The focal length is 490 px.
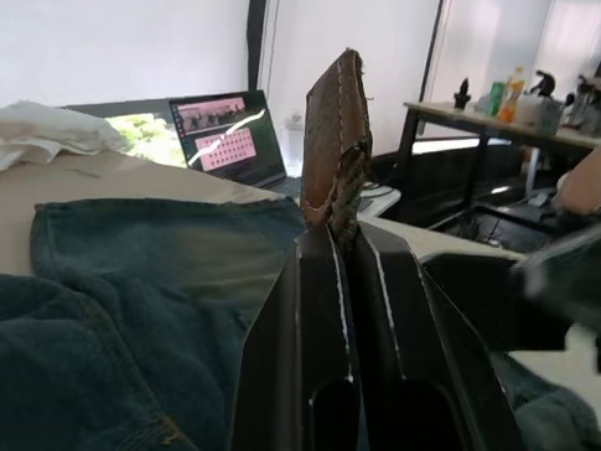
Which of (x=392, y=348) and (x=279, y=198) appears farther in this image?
(x=279, y=198)

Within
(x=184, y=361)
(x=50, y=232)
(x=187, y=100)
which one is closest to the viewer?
(x=184, y=361)

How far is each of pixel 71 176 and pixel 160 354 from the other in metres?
0.384

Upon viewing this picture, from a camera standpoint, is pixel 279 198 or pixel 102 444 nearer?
pixel 102 444

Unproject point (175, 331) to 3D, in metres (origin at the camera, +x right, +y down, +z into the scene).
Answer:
(-0.078, 0.066, 0.309)

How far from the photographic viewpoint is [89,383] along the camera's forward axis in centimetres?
25.5

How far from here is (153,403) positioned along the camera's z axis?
0.255m

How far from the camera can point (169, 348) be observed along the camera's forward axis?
0.964 ft

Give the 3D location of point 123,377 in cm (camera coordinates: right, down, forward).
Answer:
(-9.6, 8.2, 26.6)

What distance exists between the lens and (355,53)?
108 mm

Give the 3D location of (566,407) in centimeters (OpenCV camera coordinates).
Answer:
(15.0, 10.2, 27.4)

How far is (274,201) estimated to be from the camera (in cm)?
59.6

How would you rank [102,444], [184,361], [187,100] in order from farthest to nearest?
[187,100], [184,361], [102,444]

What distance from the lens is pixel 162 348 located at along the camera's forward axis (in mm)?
293

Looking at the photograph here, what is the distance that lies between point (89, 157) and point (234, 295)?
1.355ft

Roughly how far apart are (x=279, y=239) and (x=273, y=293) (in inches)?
16.58

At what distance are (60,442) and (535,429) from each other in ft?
0.763

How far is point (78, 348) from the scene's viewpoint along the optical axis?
272mm

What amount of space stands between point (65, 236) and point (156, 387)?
21.9 cm

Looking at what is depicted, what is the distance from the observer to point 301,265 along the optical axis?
2.95 inches

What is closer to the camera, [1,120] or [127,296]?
[127,296]

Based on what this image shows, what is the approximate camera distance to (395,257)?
0.078 metres

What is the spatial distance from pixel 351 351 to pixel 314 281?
1.3 cm
